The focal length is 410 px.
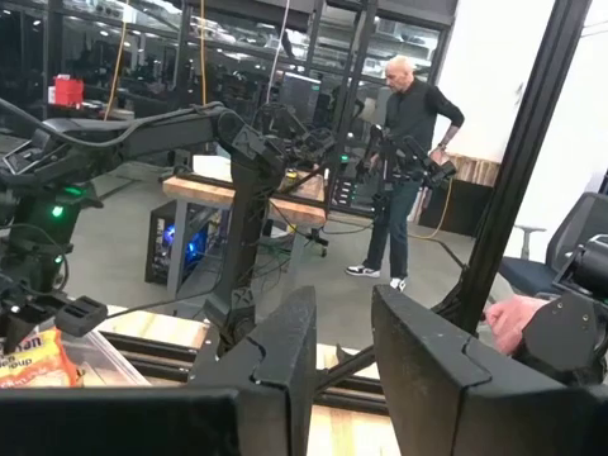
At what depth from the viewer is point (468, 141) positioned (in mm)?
4720

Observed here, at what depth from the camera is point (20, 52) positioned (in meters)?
4.434

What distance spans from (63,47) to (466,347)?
5.408m

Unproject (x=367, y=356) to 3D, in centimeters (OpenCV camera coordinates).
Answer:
(10.9, 21.8, 69.2)

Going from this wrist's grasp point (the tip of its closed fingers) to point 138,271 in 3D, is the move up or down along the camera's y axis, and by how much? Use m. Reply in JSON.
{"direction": "down", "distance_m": 0.270}

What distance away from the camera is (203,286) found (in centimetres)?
246.6

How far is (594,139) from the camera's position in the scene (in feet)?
11.822

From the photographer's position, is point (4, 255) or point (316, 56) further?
point (316, 56)

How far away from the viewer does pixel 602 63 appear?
11.479 feet

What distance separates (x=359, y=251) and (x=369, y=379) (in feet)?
10.573

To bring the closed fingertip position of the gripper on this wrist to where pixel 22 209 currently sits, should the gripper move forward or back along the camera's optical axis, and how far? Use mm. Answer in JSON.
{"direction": "forward", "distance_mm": 313}

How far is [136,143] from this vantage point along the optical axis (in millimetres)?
471

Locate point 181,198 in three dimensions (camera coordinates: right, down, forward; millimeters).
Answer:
(-570, -139, 1933)

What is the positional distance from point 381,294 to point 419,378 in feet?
0.095

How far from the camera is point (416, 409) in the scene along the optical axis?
0.241 ft

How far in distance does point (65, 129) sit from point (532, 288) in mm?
2846

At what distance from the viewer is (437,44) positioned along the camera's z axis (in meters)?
4.633

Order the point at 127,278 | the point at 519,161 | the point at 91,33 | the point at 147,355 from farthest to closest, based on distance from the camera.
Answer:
the point at 91,33 → the point at 127,278 → the point at 147,355 → the point at 519,161

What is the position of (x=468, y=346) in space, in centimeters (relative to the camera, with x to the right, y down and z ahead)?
(2.9, 2.1, 7.1)

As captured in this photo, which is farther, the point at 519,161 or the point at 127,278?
the point at 127,278

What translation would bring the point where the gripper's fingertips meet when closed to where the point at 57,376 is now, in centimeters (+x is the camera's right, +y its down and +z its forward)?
(-30.1, 15.5, 37.2)

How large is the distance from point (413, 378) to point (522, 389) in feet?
0.071

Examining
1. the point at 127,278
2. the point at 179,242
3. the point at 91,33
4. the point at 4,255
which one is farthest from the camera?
the point at 91,33

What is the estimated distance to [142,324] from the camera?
2.652ft

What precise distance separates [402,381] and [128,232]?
351.3cm

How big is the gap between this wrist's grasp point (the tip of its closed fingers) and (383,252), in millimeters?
3329

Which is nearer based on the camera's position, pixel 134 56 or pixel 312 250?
pixel 312 250
